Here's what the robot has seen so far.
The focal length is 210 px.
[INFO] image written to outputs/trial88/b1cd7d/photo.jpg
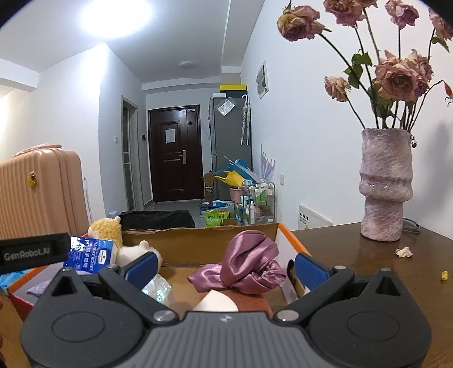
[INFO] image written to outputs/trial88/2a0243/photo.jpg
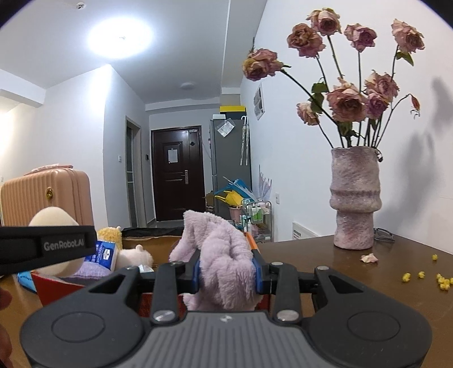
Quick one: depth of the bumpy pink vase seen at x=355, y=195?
About 39.9 centimetres.
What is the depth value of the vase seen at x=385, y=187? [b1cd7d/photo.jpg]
About 33.1 centimetres.
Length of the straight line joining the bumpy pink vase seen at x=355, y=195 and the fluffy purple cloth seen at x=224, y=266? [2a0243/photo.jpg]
About 40.9 centimetres.
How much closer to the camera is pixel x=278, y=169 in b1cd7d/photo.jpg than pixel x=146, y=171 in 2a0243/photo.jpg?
238.2 centimetres.
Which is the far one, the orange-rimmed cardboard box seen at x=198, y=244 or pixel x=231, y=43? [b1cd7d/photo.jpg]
Pixel x=231, y=43.
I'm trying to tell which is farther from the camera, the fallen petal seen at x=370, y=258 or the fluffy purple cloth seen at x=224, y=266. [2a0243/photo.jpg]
The fallen petal.
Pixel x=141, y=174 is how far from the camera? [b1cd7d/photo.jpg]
About 376.6 centimetres.
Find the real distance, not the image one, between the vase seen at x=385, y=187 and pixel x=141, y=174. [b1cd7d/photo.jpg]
About 398.7 centimetres.
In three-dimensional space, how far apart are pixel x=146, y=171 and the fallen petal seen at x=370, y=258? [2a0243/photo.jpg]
About 435.0 centimetres.
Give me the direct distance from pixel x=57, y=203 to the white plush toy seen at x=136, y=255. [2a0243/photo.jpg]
About 23.9 centimetres.
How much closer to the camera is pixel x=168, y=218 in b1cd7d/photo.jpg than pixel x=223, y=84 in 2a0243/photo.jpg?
214.7 centimetres.
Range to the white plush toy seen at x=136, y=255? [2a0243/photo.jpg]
About 35.4 centimetres.
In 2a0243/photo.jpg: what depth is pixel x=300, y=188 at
About 128.6 centimetres.
